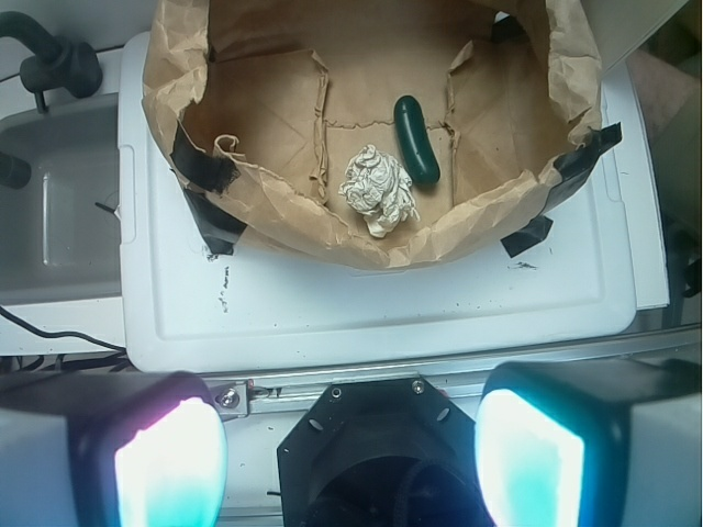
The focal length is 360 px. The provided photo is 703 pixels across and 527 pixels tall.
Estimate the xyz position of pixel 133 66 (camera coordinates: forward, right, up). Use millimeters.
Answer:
(304, -177, 179)

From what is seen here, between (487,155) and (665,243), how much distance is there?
172 mm

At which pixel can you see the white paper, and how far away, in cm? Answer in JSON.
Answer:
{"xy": [379, 189], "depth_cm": 24.6}

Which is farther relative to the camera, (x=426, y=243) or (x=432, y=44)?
(x=432, y=44)

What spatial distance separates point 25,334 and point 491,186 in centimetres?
41.1

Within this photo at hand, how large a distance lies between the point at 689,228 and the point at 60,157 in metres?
0.596

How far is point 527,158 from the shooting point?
0.276 metres

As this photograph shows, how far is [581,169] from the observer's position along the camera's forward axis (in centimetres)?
15.7

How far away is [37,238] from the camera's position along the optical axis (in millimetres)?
353

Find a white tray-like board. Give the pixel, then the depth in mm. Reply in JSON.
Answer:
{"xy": [363, 312], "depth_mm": 279}

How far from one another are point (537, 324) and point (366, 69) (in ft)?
0.804

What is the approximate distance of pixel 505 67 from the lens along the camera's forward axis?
279mm

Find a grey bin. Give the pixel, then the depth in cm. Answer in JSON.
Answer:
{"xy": [55, 210], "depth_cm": 35.8}

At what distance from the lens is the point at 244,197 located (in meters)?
0.167

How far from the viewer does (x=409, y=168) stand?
0.901 feet

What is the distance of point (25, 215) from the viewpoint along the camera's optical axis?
34.7 centimetres

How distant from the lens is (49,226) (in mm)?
357

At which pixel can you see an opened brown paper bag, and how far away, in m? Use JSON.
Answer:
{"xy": [275, 226], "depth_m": 0.169}

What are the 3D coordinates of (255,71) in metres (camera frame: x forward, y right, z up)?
(0.289, -0.064, 0.160)

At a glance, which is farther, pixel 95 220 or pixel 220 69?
pixel 95 220
